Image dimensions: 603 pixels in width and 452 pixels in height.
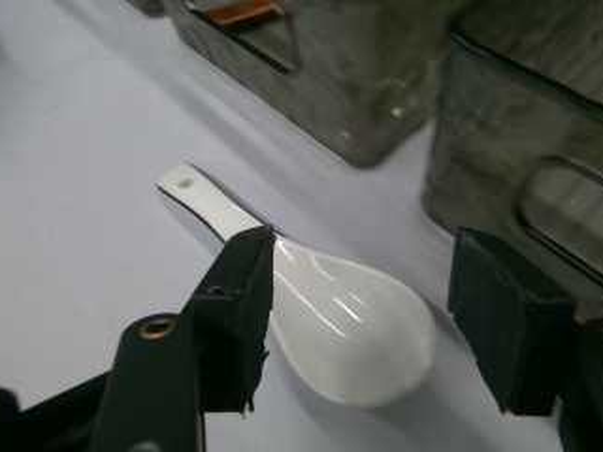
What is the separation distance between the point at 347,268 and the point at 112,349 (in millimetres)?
89

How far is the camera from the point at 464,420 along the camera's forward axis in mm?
120

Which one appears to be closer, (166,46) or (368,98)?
(368,98)

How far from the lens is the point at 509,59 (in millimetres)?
87

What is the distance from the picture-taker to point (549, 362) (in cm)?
6.7

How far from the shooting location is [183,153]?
0.630 feet

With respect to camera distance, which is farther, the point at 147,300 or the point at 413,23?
the point at 147,300

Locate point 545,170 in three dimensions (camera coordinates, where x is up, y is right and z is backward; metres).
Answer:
(0.014, 0.060, -0.097)

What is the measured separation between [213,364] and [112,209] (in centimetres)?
13.2

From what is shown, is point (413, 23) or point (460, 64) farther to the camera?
point (413, 23)

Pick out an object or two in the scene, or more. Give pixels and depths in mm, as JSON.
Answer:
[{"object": "white ceramic spoon", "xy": [338, 326], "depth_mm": 120}]

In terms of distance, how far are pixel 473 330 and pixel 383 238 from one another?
0.072 m

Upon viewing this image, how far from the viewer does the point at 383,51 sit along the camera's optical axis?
0.125m

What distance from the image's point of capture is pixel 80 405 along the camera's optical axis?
2.45 inches

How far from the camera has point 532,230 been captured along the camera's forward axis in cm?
11.5

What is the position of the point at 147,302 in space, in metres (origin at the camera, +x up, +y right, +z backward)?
(-0.029, -0.057, -0.156)

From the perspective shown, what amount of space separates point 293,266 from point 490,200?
6.7 centimetres

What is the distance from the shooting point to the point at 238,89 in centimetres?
20.9
